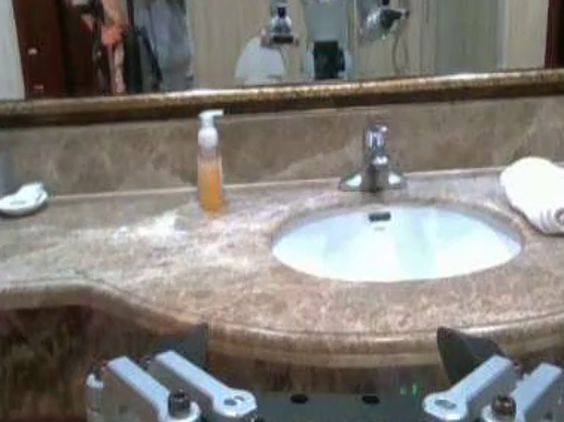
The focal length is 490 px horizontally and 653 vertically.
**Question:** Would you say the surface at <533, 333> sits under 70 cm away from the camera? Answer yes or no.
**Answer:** yes

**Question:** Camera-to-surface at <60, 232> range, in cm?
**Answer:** 85.9 cm

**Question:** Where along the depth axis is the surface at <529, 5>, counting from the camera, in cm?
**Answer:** 205.4 cm

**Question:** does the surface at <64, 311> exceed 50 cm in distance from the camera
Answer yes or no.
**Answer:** yes

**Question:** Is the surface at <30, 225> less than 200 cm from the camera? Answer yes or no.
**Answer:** yes

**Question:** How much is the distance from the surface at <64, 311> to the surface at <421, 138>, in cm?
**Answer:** 70.6 cm

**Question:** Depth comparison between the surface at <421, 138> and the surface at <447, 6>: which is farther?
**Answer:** the surface at <447, 6>

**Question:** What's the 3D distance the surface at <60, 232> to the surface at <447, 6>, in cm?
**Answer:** 269.0 cm

